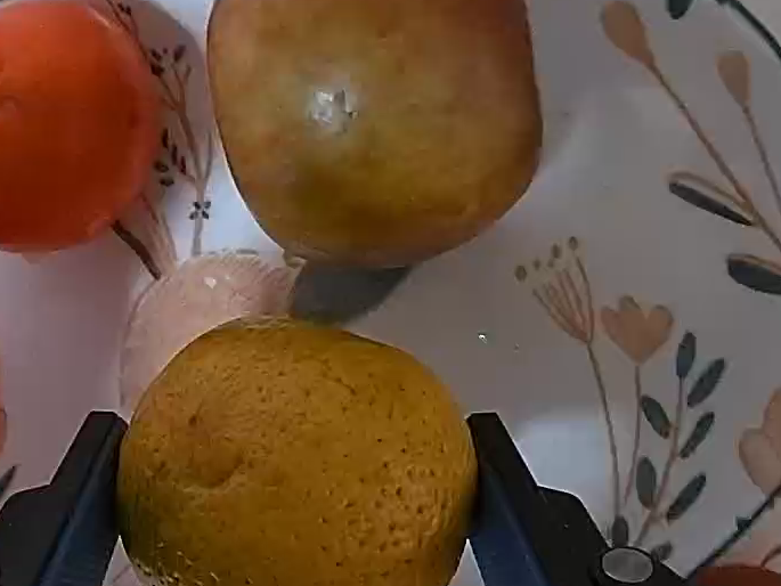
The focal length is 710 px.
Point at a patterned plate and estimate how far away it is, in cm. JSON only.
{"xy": [647, 318], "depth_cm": 13.4}
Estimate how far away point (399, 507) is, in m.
0.085
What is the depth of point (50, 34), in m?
0.145
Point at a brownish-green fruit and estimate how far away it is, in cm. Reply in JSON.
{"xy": [367, 46], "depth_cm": 10.2}
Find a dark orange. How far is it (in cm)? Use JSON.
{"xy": [45, 112], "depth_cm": 14.2}
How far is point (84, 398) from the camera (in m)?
0.182
